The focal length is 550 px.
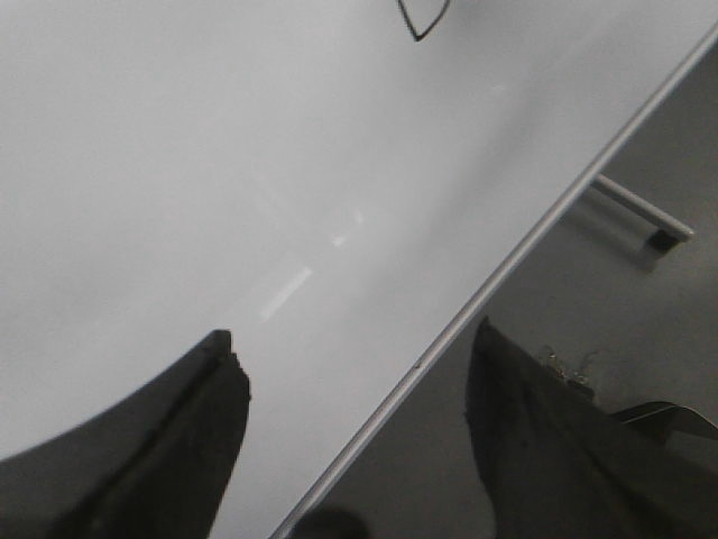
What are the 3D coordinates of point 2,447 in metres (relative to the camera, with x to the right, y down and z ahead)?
(-0.184, 0.104, 0.284)

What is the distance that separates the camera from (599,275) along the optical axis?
1.173 metres

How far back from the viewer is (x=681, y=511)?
6.0cm

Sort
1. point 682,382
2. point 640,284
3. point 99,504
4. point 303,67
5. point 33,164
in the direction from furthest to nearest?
point 640,284 > point 682,382 > point 303,67 > point 33,164 > point 99,504

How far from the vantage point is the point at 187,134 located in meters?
0.297

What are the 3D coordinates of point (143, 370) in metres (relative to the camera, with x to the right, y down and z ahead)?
(-0.124, 0.072, 0.317)

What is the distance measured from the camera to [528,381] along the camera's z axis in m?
0.091

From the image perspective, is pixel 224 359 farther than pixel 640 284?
No

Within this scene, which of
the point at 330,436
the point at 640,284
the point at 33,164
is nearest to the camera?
the point at 33,164

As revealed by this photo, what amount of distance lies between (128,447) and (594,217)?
4.214 ft

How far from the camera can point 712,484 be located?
0.066 metres

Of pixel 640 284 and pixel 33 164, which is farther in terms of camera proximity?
pixel 640 284

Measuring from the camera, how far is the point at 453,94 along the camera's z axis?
0.396 m

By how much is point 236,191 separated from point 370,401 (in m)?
0.210

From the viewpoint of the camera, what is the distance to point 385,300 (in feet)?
1.365

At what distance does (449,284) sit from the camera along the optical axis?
0.452 meters

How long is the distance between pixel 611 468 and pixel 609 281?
1.205 m

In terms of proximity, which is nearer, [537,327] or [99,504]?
[99,504]

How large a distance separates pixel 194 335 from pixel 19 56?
16.9 cm

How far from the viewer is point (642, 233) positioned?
1203 millimetres

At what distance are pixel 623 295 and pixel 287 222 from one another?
3.299 ft

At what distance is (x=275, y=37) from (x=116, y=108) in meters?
0.095

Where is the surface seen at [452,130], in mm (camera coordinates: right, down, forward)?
(68, -84, 405)
